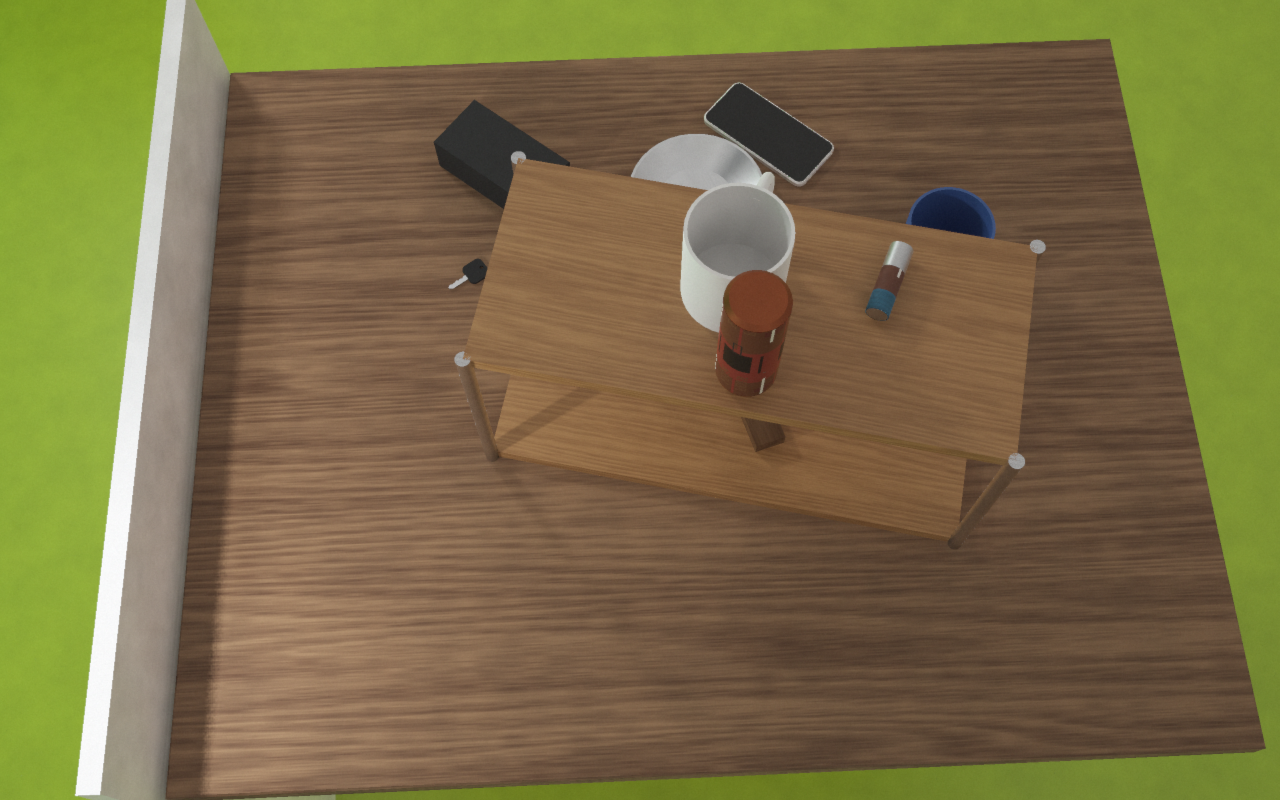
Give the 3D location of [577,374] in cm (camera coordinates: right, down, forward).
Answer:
(-5.3, -2.2, 112.6)

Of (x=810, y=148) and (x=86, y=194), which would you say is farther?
(x=86, y=194)

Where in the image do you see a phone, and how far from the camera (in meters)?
[768, 134], 1.490 meters

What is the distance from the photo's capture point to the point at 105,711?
44.04 inches

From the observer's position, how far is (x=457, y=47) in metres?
2.45

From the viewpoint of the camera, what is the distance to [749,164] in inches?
57.51

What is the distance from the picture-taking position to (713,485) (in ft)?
4.34

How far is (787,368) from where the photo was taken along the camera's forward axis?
112.7 cm

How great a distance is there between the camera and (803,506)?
1.32 metres

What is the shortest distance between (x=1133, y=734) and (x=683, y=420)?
20.59 inches

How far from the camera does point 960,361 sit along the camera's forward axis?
1.13 meters

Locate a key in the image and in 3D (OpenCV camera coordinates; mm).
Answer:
(472,273), at (-181, -137, 1429)

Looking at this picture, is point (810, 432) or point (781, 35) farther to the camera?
point (781, 35)

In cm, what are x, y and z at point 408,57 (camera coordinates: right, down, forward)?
(-42.7, -63.2, 244.3)

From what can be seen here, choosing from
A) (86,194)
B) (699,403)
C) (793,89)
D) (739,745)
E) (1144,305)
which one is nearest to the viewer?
(699,403)

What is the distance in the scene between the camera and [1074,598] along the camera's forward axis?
129.3cm

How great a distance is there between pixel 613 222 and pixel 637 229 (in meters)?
0.02

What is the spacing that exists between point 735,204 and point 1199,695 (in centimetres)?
65.1

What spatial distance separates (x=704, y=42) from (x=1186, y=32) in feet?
2.94
